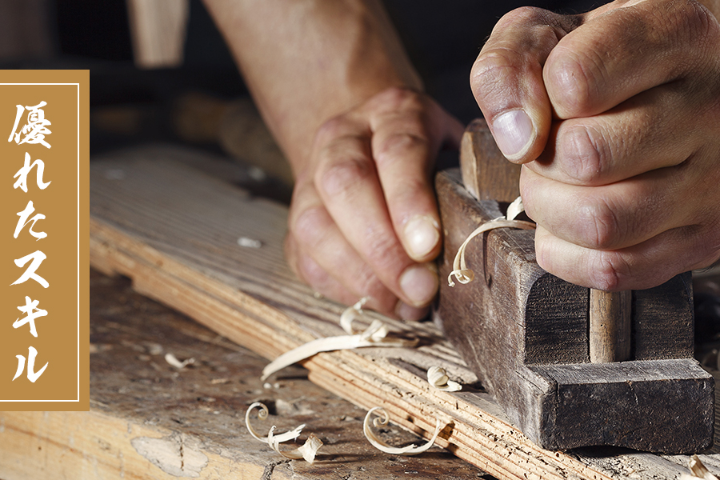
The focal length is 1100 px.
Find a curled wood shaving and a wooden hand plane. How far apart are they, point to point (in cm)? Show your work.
Curled wood shaving: pixel (336, 344), depth ~ 57.6 cm
Wooden hand plane: pixel (565, 330), depth ~ 46.0 cm
Offset in the image plane ~ 9.8 cm
Depth offset = 57.6 - 46.0 = 11.6 cm
Distance = sqrt(offset in the image plane**2 + depth offset**2) = sqrt(9.8**2 + 11.6**2) = 15.2 cm
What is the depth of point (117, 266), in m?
0.76
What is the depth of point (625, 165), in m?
0.41
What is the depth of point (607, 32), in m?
0.40
